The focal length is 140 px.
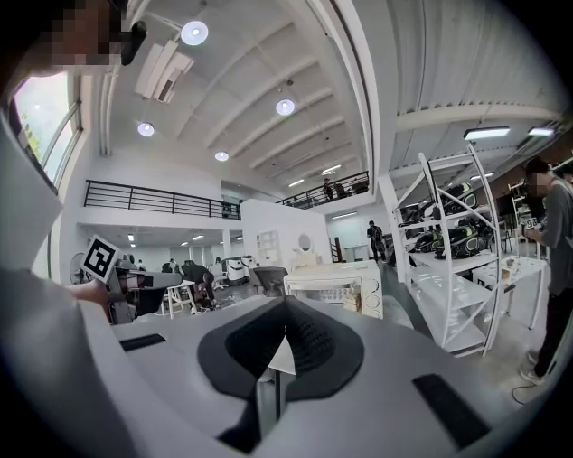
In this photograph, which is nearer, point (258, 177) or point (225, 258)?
point (225, 258)

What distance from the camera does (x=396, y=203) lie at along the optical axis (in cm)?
237.7

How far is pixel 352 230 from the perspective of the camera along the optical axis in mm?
5685

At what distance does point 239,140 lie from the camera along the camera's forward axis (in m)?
5.532

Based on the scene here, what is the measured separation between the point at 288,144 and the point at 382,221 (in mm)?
5531

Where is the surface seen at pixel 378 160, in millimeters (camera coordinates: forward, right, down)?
(2008, 1621, -1221)

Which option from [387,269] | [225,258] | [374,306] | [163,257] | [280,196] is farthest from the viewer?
[280,196]

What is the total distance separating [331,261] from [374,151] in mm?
3122

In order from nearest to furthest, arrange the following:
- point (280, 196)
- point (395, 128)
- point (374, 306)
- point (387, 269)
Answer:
point (374, 306) → point (395, 128) → point (387, 269) → point (280, 196)

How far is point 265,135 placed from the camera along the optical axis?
547.8 cm

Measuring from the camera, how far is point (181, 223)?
13.819ft

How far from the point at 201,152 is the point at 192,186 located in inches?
73.99

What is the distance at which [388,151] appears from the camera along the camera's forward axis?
5.518ft

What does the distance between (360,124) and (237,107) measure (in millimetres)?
4566

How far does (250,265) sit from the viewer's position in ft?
16.873

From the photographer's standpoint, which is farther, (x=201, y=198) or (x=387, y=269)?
(x=201, y=198)

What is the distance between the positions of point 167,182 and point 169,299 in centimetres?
457.9

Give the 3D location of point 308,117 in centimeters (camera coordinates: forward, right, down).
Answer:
(481.0, 93.0, -469.6)

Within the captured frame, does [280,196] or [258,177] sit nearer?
[258,177]

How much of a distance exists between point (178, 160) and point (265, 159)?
4130mm

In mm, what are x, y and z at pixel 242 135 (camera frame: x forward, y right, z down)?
(5258, -1952, -4201)

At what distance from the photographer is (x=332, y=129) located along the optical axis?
533.2 centimetres

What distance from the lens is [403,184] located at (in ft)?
11.457
